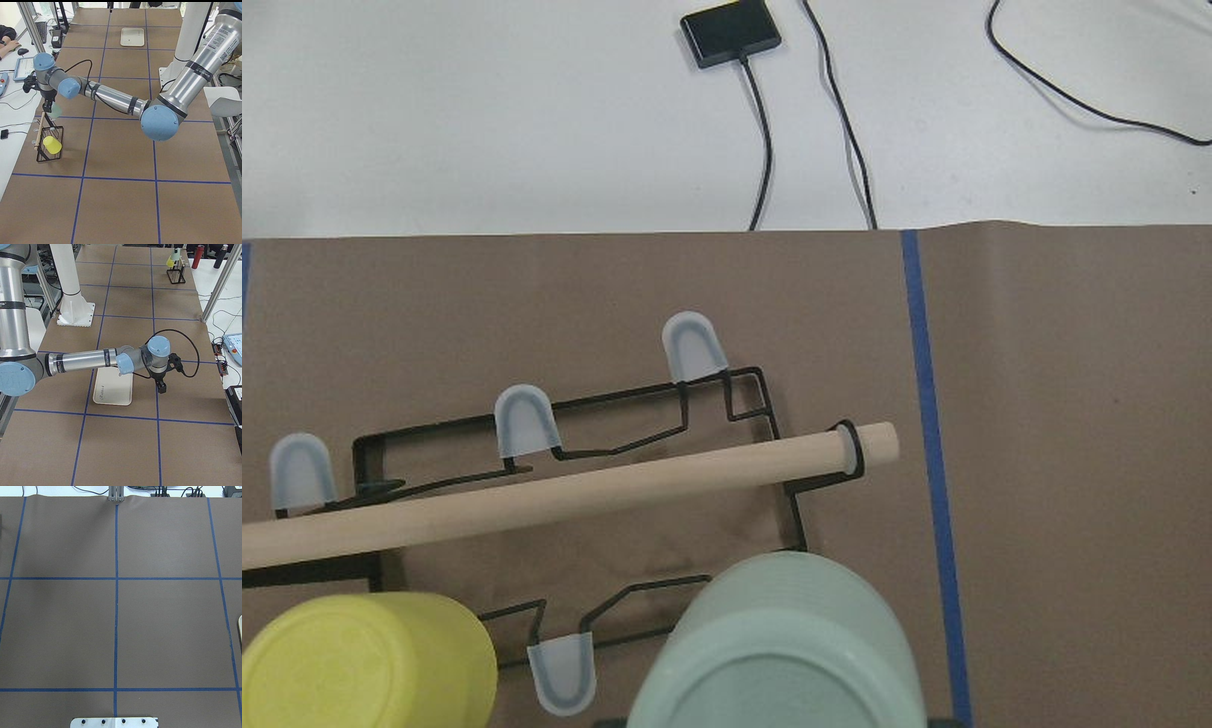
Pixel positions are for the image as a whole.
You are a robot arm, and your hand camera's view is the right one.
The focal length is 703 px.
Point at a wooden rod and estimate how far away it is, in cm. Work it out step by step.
Location: (547, 502)
Edge pixels: (542, 480), (550, 522)
Apparent size = √((550 − 542)² + (522 − 480)²) = 43 px
Physical size ≈ 1.3 cm
Depth = focal length × physical size ÷ apparent size = 703 × 1.3 ÷ 43 = 21.3 cm
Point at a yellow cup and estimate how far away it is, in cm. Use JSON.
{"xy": [366, 667], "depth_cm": 22.3}
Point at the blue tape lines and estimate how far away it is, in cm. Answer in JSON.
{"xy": [933, 456], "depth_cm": 41.7}
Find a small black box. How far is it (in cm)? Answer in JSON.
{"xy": [731, 33], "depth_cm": 57.8}
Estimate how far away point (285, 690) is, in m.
0.219
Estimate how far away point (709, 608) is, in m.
0.143
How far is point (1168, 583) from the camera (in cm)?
41.1
